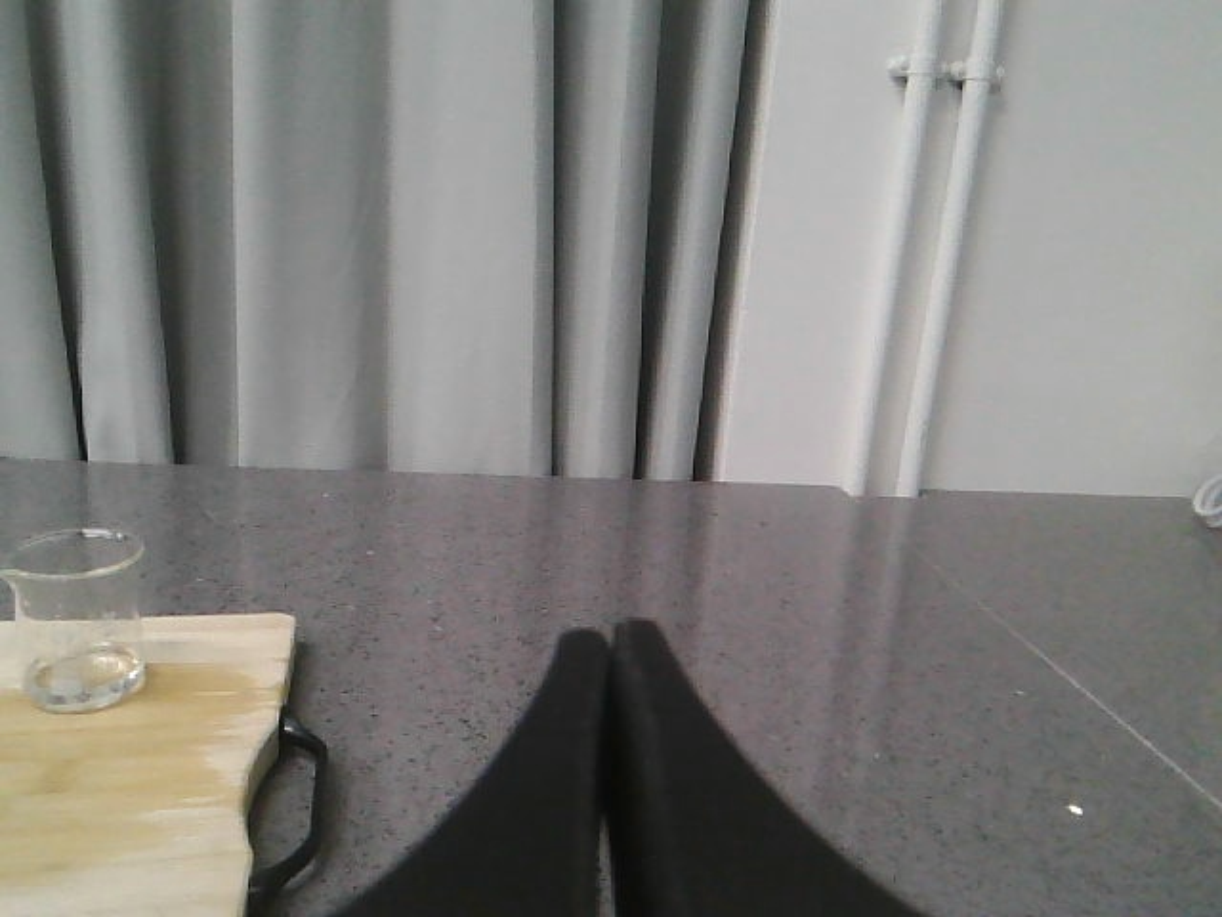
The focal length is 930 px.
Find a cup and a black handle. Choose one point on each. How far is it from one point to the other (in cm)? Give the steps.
Cup: pixel (79, 621), depth ≈ 37.1 cm
Black handle: pixel (291, 805), depth ≈ 35.6 cm
Gap in the image plane ≈ 11.1 cm
Depth gap = 37.1 - 35.6 = 1.5 cm
Straight-line distance = √(gap in the image plane² + depth gap²) = √(11.1² + 1.5²) = 11.2 cm
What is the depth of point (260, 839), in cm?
33.8
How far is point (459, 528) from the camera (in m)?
0.658
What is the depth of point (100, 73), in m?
0.662
